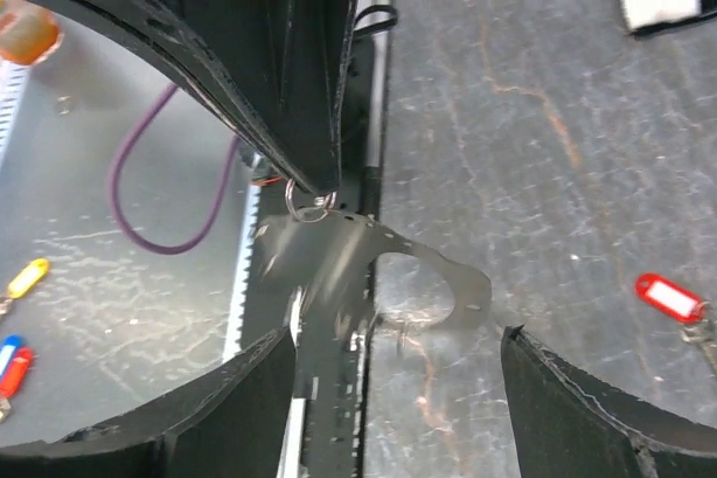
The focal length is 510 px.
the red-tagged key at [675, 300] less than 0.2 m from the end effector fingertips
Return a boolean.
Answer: False
